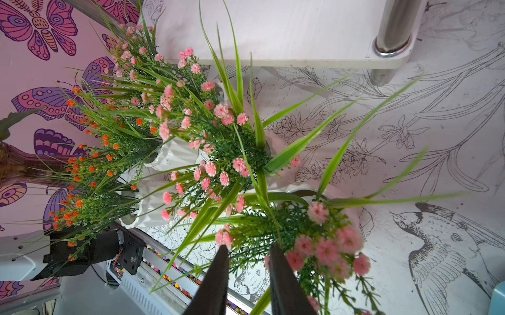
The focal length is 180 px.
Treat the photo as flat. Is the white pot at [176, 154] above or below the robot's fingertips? above
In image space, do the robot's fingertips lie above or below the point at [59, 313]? above
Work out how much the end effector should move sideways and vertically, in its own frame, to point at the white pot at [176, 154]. 5.4 inches to the left, 2.5 inches down
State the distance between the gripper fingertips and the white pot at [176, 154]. 11.1 inches
